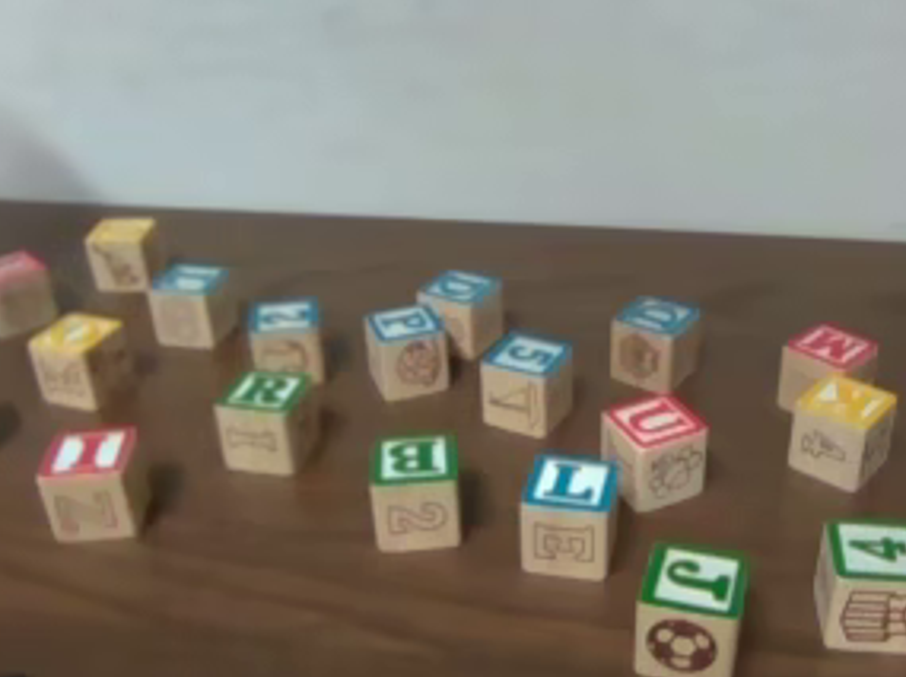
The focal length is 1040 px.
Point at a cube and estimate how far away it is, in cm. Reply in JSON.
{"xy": [697, 576], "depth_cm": 31.6}
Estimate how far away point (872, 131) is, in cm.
57.6
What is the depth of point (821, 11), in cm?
54.8
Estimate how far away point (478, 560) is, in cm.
36.8
